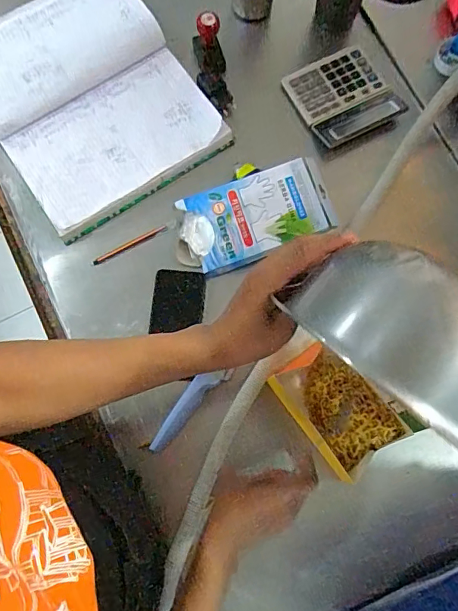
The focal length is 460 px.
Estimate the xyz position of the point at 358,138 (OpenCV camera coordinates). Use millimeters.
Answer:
(204, -260, 750)

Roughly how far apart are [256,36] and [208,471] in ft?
2.482

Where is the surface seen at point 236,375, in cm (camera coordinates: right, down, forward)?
(1.1, 10.0, 64.6)

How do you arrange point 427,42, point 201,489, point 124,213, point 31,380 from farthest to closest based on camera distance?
point 427,42 > point 124,213 > point 201,489 > point 31,380

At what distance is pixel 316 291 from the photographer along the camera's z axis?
38.2 centimetres

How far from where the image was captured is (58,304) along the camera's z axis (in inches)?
28.08

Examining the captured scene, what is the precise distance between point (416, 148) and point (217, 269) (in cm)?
37.0

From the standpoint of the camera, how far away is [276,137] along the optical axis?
2.426ft

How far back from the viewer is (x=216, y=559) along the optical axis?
1.455ft

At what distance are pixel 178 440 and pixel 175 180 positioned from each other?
0.391 meters

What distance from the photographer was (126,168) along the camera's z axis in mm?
726

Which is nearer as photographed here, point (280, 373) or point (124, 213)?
point (280, 373)

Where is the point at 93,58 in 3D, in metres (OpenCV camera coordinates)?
(-0.204, -0.367, 0.727)

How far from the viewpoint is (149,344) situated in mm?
434

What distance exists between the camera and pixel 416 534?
0.597 metres

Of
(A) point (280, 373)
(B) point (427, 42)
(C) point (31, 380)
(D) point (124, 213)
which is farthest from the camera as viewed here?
(B) point (427, 42)

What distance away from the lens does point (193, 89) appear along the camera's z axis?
2.463 feet

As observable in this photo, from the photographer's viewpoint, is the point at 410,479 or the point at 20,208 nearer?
the point at 410,479

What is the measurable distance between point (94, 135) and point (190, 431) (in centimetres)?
47.8

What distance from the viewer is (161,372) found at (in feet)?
1.436

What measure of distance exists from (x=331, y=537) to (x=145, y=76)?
0.741m
